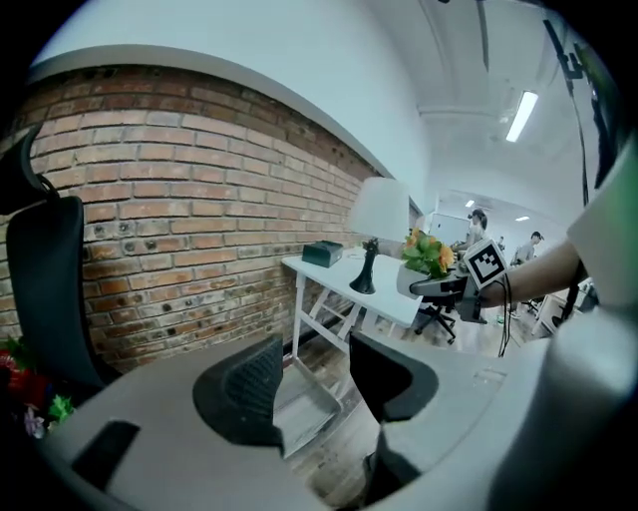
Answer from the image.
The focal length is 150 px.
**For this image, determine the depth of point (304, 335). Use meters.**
About 1.10 m from the camera.

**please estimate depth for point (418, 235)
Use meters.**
Looks like 0.26 m.

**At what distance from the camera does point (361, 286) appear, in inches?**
Approximately 20 in.

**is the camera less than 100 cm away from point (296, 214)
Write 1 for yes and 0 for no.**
1

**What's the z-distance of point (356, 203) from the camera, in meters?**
0.44 m, roughly.

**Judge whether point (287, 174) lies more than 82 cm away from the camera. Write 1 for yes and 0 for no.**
0

